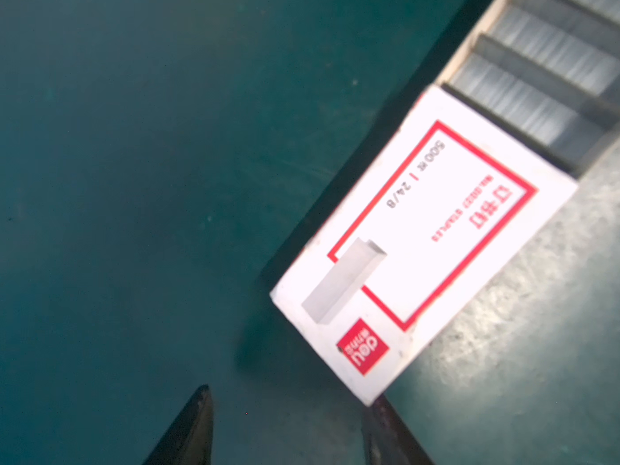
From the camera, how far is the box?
Depth: 7.3 cm.

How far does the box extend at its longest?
Probably 7.0 cm.

